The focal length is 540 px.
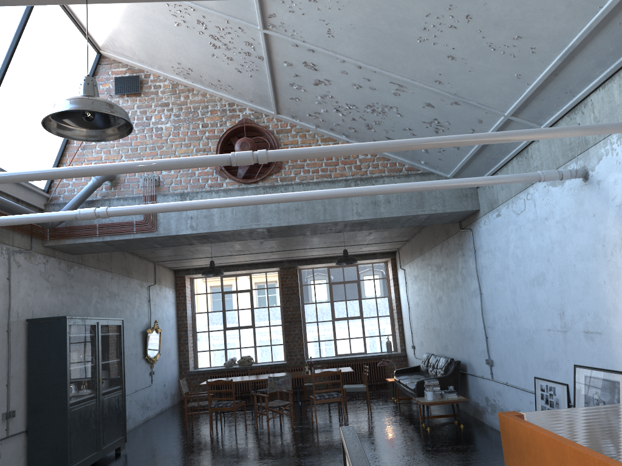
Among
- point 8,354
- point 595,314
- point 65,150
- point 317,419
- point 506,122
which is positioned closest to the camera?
point 595,314

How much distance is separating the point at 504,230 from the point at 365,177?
225cm

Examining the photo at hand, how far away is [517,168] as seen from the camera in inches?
270

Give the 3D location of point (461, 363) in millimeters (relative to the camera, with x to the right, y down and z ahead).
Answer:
(2857, 2487, 10236)

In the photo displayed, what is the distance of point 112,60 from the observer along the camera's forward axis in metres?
8.95

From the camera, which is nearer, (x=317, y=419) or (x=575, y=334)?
(x=575, y=334)

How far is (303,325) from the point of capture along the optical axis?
17.0 meters

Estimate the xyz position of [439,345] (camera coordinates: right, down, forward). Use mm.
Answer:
(2833, 2485, 11878)

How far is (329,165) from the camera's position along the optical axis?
864cm

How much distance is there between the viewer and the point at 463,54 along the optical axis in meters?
5.21

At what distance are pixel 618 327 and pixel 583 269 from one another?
2.40ft

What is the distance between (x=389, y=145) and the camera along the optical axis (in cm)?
392

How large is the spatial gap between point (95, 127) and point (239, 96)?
5.37 m

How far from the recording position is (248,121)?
8.72m

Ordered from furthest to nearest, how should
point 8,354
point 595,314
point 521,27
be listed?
point 8,354
point 595,314
point 521,27

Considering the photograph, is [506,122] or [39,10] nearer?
[506,122]

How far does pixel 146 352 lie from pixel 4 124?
731 cm

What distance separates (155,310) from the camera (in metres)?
14.1

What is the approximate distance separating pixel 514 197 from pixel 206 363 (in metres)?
12.4

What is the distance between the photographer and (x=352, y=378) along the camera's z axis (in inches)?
624

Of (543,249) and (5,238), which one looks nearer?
(543,249)

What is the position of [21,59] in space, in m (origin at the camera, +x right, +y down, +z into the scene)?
(-3.81, -2.28, 7.10)

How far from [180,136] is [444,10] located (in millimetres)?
5214
